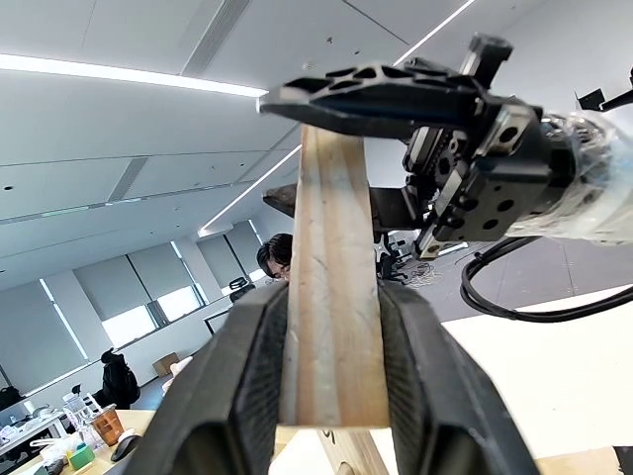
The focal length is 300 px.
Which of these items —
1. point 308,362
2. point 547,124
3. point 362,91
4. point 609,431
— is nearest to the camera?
point 308,362

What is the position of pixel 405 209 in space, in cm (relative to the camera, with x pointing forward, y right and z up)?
(18.9, 5.1, 3.2)

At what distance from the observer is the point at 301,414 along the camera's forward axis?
0.077 meters

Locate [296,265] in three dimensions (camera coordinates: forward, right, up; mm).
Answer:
(99, -10, -2)

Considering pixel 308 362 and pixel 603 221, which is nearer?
pixel 308 362

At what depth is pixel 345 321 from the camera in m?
0.087

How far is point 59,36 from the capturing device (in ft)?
5.040

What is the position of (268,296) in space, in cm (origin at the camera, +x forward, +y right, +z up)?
(8.3, -1.6, -1.0)

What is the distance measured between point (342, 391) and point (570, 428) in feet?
1.211

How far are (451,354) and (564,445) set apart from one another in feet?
1.173

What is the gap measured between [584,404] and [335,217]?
400 mm

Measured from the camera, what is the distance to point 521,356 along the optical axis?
44.9cm

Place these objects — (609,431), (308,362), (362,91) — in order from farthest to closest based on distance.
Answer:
1. (609,431)
2. (362,91)
3. (308,362)

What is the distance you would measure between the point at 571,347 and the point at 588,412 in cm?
12.6

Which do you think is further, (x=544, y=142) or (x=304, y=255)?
(x=544, y=142)

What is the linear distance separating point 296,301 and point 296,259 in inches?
0.62

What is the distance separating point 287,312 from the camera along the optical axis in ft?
0.294

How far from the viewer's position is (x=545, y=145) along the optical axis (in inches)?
6.12

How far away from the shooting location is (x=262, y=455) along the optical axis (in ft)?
0.212

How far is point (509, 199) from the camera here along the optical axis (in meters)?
0.150

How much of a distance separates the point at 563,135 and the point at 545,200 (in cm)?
3.6

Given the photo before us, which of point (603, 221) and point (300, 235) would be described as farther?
point (603, 221)

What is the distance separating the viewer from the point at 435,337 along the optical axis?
0.065 metres
